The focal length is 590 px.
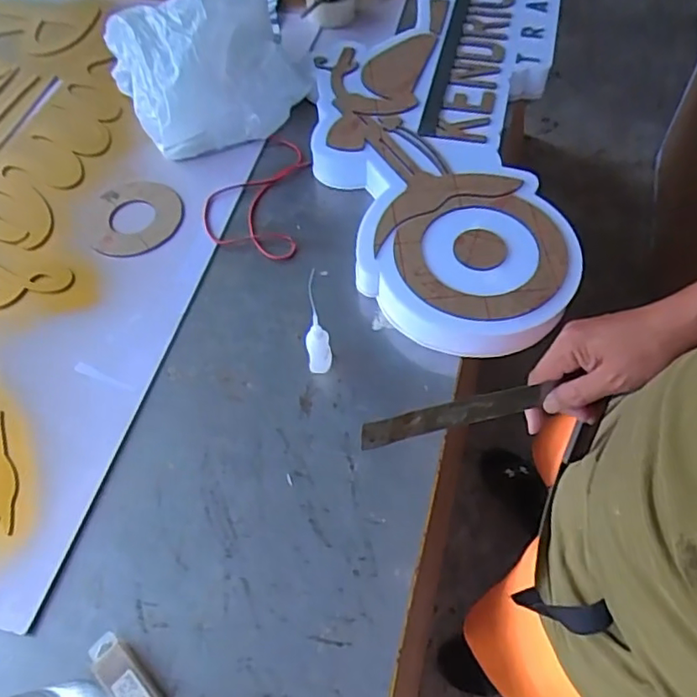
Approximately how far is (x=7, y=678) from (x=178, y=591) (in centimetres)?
18.9

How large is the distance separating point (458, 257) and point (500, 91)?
15.79 inches

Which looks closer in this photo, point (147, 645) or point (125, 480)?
point (147, 645)

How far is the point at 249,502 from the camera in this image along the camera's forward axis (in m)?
0.703

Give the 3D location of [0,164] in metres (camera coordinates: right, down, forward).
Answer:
(-0.618, -0.327, 1.039)

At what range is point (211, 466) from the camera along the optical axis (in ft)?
2.381

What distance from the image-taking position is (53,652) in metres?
0.629

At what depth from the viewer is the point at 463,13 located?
3.778 feet

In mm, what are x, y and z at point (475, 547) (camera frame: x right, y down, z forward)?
(301, 470, 1386)

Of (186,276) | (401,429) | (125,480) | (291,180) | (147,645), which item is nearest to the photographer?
(401,429)

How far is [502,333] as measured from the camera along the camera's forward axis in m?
0.767

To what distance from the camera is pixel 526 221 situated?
85.3 cm

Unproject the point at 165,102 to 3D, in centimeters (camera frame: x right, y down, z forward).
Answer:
(-30.2, -40.4, 96.3)

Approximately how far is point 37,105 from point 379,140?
67.5cm

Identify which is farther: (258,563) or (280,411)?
(280,411)

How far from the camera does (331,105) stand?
0.986m

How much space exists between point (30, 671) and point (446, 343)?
1.994ft

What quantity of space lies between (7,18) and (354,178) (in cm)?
92.3

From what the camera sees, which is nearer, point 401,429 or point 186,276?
point 401,429

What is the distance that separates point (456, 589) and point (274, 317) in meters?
0.843

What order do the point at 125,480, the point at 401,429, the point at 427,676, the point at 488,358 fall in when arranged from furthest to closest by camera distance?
the point at 427,676 > the point at 488,358 > the point at 125,480 > the point at 401,429

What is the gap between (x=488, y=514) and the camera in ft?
4.305

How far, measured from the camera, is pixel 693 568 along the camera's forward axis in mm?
287
